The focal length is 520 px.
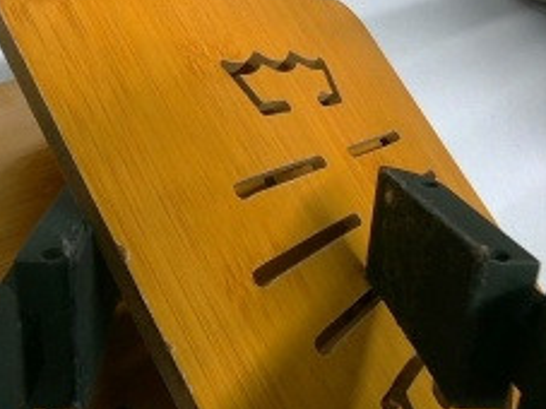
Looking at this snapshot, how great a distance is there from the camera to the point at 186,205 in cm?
7.7

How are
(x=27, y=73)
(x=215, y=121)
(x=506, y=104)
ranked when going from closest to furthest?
1. (x=27, y=73)
2. (x=215, y=121)
3. (x=506, y=104)

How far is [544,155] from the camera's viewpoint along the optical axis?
8.34 inches

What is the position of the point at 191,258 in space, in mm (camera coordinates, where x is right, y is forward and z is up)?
(-12, 72, -7)

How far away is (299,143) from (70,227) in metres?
0.05

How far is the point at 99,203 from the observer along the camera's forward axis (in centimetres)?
6.6

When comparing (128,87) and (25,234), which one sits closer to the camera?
(128,87)

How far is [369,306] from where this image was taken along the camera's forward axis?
95 mm

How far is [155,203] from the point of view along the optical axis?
0.07 meters

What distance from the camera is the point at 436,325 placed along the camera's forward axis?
0.258ft

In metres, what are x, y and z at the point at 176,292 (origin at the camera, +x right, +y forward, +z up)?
(-0.013, 0.068, -0.011)

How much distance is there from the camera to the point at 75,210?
0.07 m

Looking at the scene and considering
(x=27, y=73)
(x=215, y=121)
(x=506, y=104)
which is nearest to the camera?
(x=27, y=73)

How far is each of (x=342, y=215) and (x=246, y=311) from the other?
0.119 ft

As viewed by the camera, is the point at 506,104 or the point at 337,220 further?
the point at 506,104

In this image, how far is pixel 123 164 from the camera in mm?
72

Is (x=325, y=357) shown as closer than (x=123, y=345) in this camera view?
Yes

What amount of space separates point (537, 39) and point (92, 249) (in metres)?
0.23

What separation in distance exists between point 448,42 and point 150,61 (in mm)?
161

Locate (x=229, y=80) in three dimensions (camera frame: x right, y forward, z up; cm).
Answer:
(-0.8, 9.8, 2.4)

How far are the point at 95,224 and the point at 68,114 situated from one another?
0.02 metres

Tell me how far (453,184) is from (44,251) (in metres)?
0.13

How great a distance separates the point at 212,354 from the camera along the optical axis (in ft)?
0.22
